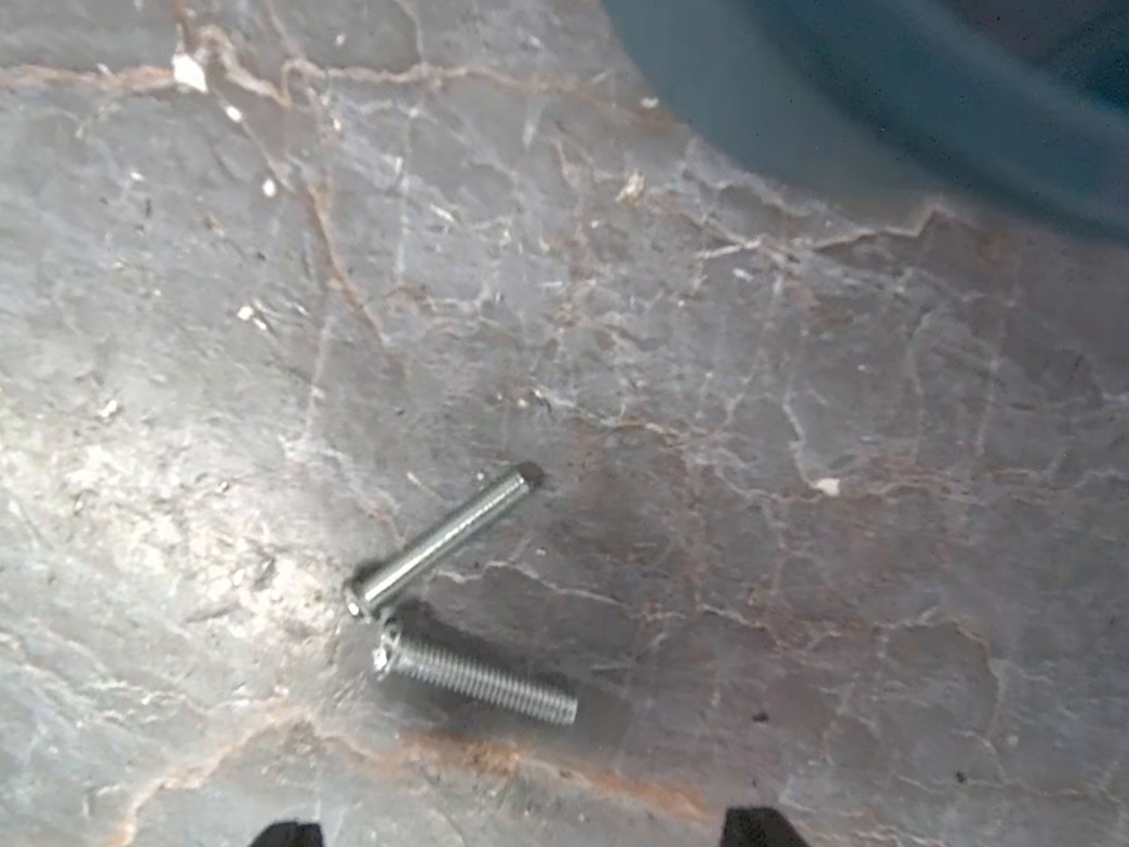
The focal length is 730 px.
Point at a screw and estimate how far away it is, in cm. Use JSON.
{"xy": [404, 657], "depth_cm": 11.5}
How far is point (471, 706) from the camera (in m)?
0.12
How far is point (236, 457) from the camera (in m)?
0.11
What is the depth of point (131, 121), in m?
0.10
